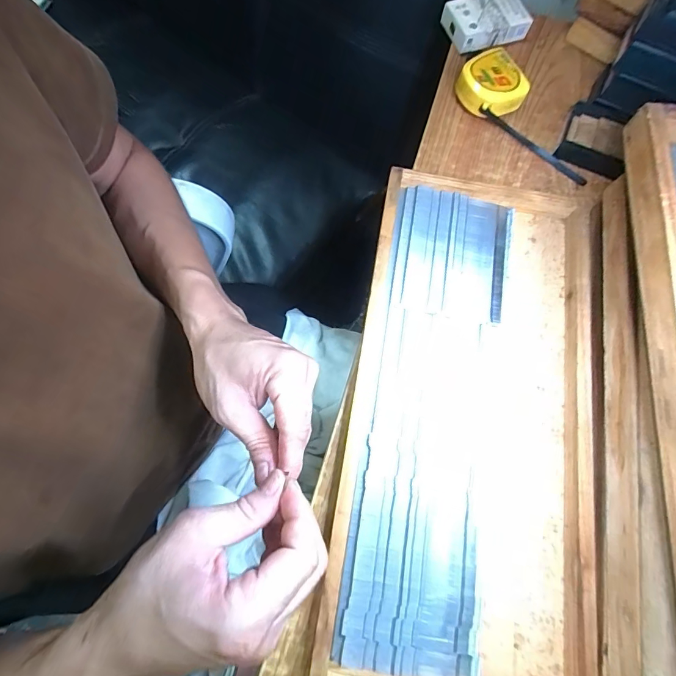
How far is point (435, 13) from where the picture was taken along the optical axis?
0.661 meters

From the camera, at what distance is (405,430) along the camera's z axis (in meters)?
0.344

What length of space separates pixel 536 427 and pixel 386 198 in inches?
9.94

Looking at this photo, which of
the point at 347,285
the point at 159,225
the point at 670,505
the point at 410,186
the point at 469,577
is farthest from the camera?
the point at 347,285

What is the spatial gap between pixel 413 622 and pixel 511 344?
0.241m

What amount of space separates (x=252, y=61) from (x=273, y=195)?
485 mm

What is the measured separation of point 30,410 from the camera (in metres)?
0.236

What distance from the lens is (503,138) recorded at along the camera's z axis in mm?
442

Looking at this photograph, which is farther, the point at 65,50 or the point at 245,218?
the point at 245,218

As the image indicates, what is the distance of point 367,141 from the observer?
3.240ft

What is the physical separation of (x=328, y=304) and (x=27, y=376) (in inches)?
24.86

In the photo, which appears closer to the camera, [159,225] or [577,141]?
[159,225]

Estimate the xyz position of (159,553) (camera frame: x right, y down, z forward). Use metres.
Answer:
(-0.095, 0.114, 0.219)

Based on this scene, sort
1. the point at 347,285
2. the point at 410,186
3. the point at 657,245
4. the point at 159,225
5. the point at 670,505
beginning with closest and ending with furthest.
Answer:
the point at 670,505 < the point at 657,245 < the point at 159,225 < the point at 410,186 < the point at 347,285

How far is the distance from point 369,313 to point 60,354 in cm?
23.4

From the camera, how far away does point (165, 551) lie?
0.722ft

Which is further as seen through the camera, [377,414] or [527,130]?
[527,130]

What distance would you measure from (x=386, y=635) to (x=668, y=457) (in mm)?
228

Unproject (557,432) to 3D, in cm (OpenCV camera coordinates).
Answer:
(19.2, 8.2, 35.4)

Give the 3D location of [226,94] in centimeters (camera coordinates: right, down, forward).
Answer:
(-31.8, -69.7, 114.0)

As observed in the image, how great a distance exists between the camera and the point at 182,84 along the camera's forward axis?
46.24 inches

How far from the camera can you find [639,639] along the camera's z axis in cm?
26.3

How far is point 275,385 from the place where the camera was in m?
0.273
